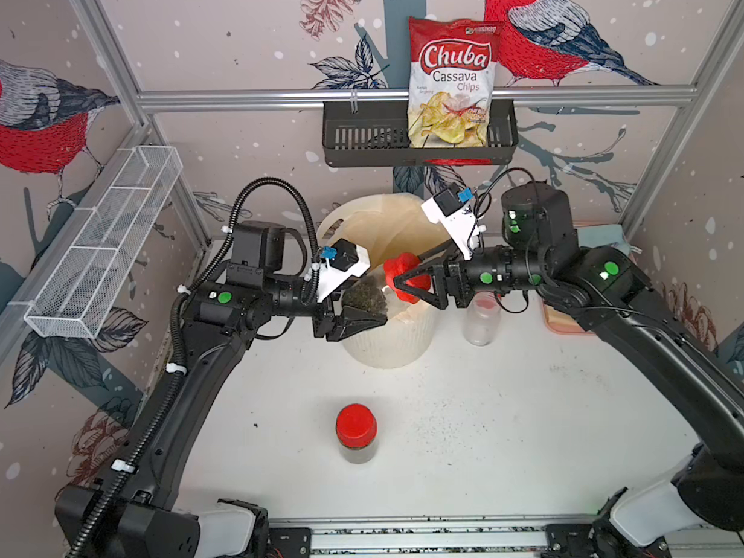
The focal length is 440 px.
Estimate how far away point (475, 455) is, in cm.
85.7
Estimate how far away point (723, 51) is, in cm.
87.3
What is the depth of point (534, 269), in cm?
51.5
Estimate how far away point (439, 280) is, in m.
0.543
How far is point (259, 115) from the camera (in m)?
1.023
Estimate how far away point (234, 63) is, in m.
0.924
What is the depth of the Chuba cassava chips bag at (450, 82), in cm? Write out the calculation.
Real size ~ 17.0 cm
Endpoints: (407, 82), (493, 82)
Size in the image = 493 - 407 = 86 px
Depth = focal length * real size / size in the image = 440 * 17.0 / 86 = 87.0 cm
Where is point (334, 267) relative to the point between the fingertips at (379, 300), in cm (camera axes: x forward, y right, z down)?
-10.2, -5.5, -4.8
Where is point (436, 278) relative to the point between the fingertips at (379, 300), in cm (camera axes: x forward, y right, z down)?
-12.4, 7.4, -3.5
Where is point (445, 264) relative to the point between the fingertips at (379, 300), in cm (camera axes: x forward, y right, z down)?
-13.5, 8.4, -5.2
